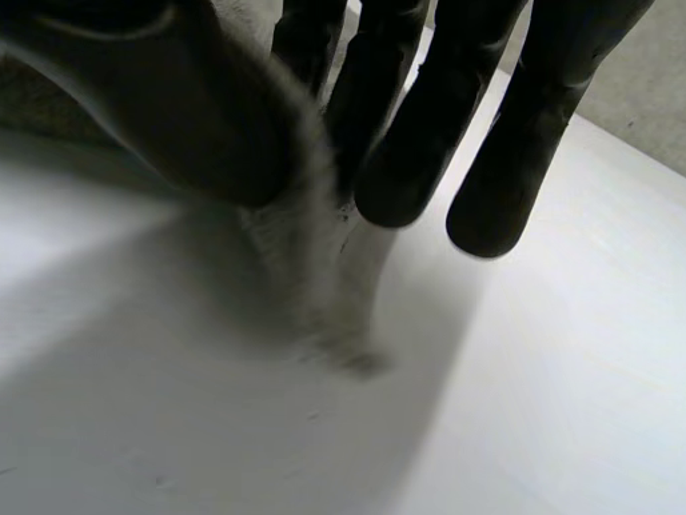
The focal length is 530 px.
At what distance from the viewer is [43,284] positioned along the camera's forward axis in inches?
4.35

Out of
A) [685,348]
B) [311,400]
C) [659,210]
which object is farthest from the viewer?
[659,210]

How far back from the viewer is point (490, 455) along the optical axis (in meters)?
0.135

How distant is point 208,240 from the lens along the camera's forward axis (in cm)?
14.3

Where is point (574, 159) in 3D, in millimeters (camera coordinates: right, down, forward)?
(176, -75, 405)

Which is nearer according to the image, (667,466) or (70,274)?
(70,274)

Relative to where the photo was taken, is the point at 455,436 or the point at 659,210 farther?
the point at 659,210

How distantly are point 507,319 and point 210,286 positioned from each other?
104 millimetres

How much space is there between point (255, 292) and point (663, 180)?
0.498 metres

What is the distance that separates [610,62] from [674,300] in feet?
1.237

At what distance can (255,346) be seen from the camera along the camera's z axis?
0.407 ft

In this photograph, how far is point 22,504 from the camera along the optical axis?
0.273 ft

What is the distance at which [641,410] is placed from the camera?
0.592 ft

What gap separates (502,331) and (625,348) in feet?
0.216

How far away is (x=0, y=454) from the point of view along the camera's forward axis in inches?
3.41

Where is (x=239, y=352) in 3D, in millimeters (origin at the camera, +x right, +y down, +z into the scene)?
(-24, 22, 121)

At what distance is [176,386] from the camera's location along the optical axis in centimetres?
10.8

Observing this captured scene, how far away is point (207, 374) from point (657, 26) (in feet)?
1.938

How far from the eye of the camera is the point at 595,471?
0.149 metres

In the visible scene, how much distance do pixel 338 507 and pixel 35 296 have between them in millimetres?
77

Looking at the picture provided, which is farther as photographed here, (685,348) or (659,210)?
(659,210)

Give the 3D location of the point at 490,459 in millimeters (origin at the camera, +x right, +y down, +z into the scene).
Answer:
(37, 51, 134)

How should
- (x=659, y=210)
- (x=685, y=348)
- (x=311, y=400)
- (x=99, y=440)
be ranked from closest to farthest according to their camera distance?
(x=99, y=440), (x=311, y=400), (x=685, y=348), (x=659, y=210)
